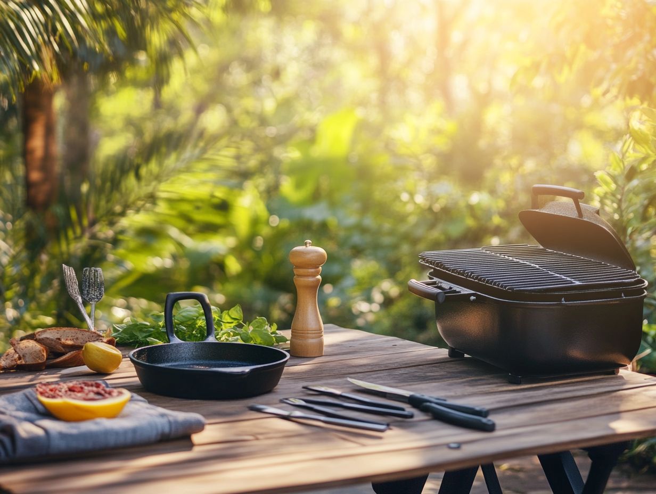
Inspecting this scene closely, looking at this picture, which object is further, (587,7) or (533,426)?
(587,7)

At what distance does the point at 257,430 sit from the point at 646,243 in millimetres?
3349

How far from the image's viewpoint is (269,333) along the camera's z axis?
7.48 ft

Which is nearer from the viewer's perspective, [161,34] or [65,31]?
[65,31]

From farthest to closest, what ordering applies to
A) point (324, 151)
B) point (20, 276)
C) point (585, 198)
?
point (324, 151) → point (585, 198) → point (20, 276)

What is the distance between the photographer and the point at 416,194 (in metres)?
7.30

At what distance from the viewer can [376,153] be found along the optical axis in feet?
29.0

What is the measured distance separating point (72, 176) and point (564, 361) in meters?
5.28

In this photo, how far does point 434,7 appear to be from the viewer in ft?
51.3

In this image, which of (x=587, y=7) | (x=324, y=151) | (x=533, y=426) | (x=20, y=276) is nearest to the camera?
(x=533, y=426)

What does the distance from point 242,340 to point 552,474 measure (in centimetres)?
105

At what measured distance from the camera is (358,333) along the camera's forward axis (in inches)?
109

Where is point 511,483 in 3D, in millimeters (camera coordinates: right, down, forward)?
(1054, 1356, 4129)

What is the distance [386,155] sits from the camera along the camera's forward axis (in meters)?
8.40

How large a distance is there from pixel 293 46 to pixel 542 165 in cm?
1385

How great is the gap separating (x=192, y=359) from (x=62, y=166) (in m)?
8.13

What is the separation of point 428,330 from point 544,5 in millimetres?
2763

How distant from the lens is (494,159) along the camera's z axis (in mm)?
8055

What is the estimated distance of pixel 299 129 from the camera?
1199cm

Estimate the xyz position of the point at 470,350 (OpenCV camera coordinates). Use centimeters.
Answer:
(42, 30, 212)

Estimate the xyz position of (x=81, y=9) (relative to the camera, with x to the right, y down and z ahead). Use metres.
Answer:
(-1.22, -1.18, 3.58)

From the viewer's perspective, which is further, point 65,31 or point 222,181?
point 222,181

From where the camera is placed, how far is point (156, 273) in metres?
5.90
